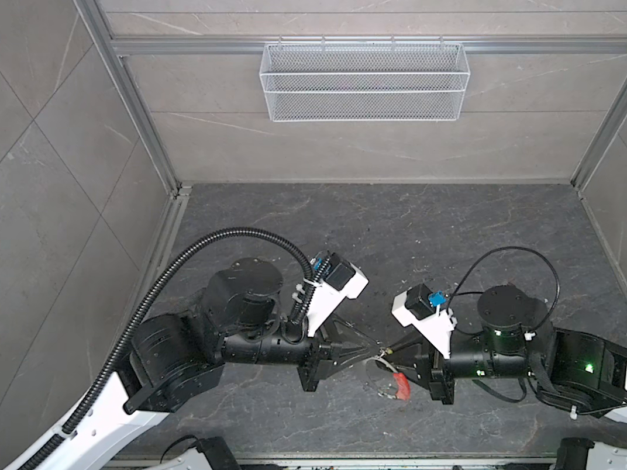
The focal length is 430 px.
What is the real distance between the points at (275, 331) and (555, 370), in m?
0.318
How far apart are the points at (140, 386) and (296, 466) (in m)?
0.500
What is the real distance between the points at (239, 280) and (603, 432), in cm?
78.7
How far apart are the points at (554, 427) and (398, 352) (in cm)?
47.7
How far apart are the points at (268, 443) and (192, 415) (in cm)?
16.4
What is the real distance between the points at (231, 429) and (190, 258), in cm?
54.8
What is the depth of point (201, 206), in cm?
117.9
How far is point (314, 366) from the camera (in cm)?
46.3
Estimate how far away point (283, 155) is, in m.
1.195
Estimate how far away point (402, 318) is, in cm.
51.5
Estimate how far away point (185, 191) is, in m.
1.241
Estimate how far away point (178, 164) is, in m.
1.227
